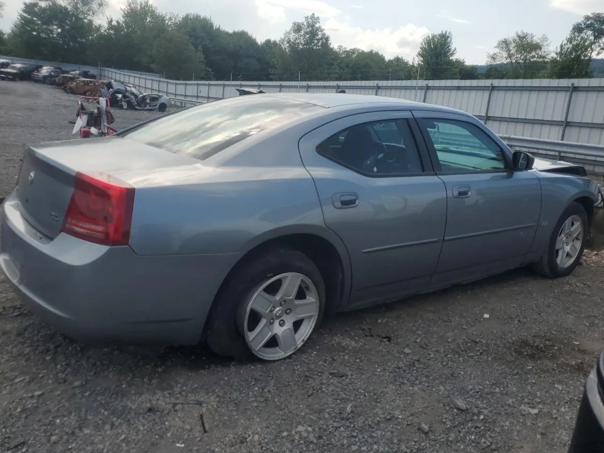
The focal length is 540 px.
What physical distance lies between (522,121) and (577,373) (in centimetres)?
1476

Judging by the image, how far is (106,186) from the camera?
8.38 feet

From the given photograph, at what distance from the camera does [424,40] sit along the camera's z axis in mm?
64196

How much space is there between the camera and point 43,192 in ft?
9.48

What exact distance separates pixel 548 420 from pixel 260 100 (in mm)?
2690

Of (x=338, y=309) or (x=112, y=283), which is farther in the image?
(x=338, y=309)

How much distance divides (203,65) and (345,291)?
70.4 metres

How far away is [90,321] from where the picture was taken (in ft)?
8.47

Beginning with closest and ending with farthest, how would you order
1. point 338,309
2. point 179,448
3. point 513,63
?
point 179,448, point 338,309, point 513,63

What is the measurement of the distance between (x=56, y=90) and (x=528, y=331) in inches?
1671

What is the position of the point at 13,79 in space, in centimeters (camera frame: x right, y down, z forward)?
(-2438, -1243, 4606)

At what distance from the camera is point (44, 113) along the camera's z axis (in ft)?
68.2

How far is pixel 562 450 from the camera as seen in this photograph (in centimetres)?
255

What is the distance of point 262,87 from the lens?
29.1m

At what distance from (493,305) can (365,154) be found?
5.67 feet

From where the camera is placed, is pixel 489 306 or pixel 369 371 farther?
pixel 489 306

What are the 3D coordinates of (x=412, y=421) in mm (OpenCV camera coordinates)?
(555, 977, 2689)

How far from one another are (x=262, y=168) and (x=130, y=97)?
98.9 ft

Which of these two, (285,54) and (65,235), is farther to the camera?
(285,54)

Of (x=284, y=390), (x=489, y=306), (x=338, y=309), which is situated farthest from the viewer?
(x=489, y=306)

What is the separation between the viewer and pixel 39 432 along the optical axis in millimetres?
2441

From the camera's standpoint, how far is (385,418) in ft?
8.87

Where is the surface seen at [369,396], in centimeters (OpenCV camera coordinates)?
(36, 91, 288)
